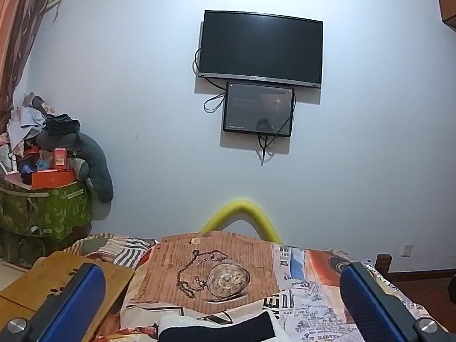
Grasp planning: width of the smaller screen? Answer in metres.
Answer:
roughly 0.39 metres
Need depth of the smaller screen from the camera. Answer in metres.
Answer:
About 1.57 metres.
